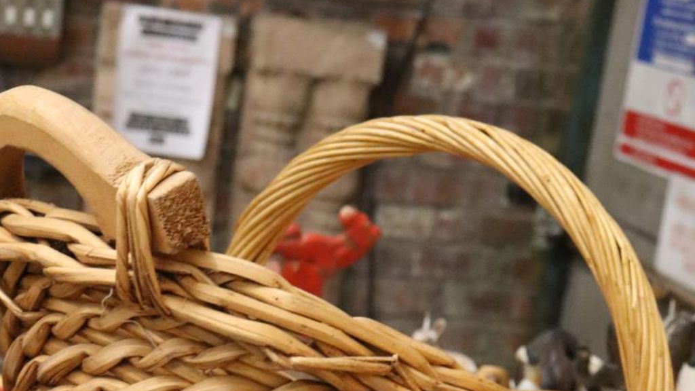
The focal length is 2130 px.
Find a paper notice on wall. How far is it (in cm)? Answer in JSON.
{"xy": [166, 80], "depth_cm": 411.2}
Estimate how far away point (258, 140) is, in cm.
413.2
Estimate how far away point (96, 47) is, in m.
4.103
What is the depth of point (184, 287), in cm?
181.3
